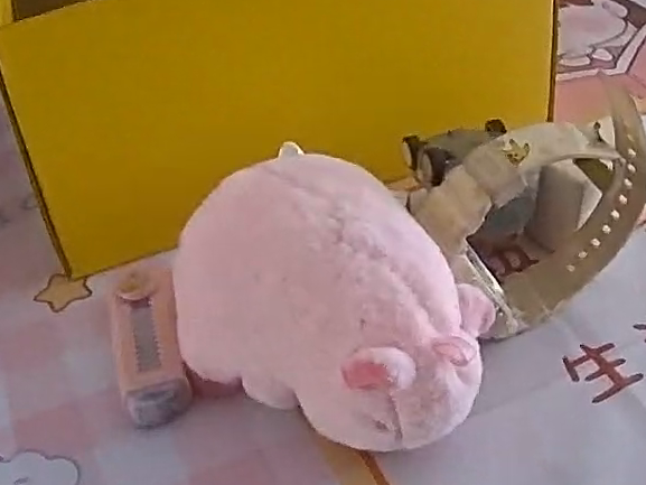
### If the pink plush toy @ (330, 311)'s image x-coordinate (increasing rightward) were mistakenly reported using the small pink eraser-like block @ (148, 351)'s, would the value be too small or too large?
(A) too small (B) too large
A

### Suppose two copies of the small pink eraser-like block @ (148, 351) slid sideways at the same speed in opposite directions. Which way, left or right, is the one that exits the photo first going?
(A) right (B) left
B

